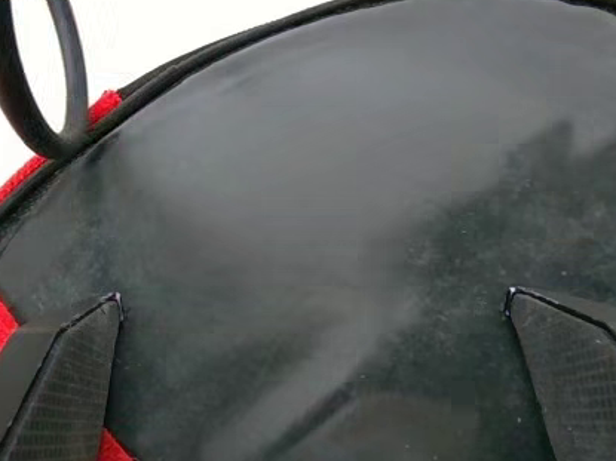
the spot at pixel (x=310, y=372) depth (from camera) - 9.9 cm
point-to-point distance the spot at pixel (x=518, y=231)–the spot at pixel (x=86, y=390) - 8.4 cm
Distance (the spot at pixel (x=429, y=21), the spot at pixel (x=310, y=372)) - 10.0 cm
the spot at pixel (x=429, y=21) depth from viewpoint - 15.5 cm
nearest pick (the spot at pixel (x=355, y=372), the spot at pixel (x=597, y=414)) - the spot at pixel (x=597, y=414)
